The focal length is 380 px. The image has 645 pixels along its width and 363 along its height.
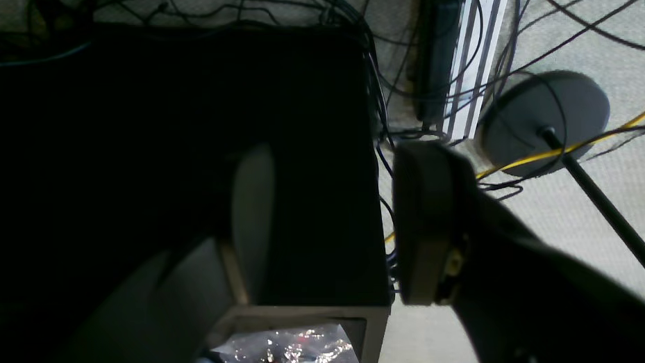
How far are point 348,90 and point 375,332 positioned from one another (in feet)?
0.939

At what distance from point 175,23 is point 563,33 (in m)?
0.679

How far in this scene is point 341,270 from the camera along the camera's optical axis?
26.2 cm

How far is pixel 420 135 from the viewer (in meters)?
0.769

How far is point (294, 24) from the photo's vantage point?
2.155 feet

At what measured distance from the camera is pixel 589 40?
25.67 inches

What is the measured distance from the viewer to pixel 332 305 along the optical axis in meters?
0.245

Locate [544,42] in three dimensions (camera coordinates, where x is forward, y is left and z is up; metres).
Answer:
(0.657, -0.398, 0.248)

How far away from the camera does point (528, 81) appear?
700mm

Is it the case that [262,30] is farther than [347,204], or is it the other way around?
[262,30]

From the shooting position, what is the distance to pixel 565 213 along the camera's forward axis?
926 mm

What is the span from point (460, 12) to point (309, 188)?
44.3 cm

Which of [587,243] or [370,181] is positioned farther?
[587,243]

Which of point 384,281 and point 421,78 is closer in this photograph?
point 384,281

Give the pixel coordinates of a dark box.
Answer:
[168, 158]

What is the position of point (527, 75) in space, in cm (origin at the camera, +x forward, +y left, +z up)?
(69.9, -38.9, 20.1)

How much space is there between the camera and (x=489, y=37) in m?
0.628

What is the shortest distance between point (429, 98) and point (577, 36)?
0.278 metres
